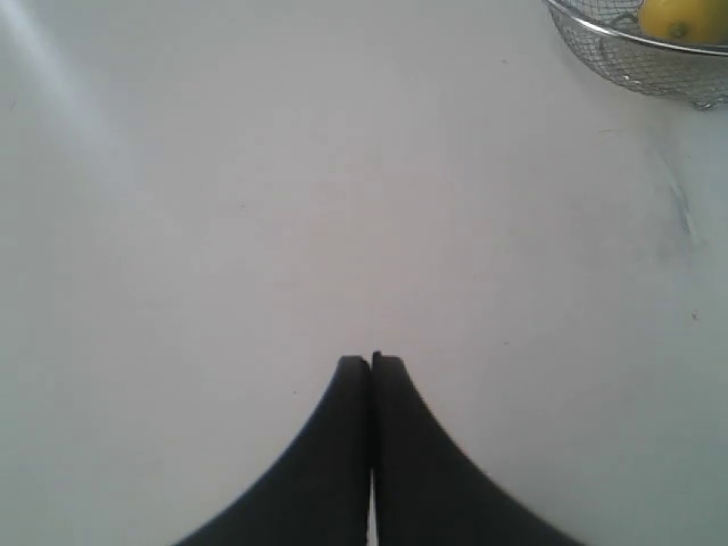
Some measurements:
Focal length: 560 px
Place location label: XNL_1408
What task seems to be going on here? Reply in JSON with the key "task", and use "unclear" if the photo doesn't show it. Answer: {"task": "unclear"}
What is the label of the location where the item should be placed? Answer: The item should be placed at the location labelled XNL_1408.
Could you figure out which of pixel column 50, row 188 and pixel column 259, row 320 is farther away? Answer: pixel column 50, row 188
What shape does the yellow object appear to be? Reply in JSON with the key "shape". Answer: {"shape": "rounded"}
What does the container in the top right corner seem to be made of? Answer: It seems to be made of metal wire mesh.
